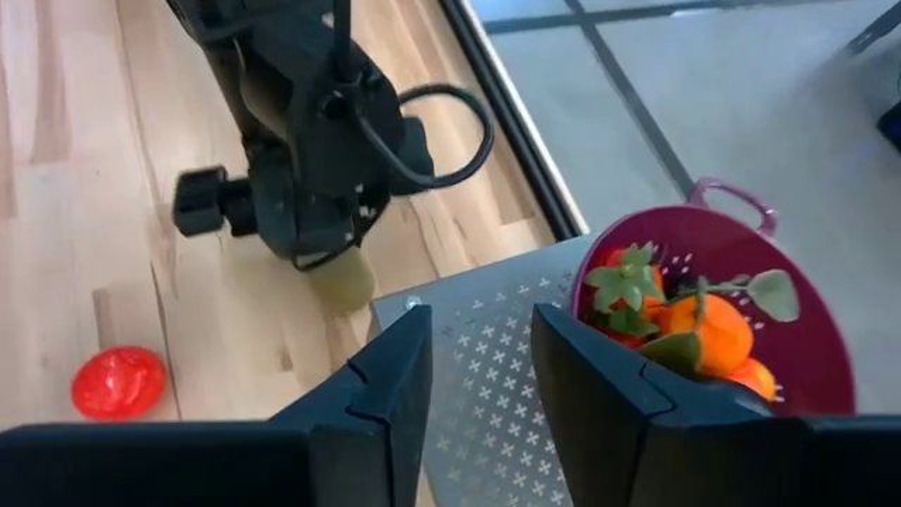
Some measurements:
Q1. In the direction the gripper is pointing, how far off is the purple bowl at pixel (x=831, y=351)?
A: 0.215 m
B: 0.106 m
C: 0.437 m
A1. B

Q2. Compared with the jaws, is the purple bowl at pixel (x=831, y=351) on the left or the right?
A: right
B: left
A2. A

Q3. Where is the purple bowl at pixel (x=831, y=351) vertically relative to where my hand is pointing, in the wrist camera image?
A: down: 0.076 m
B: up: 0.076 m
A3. A

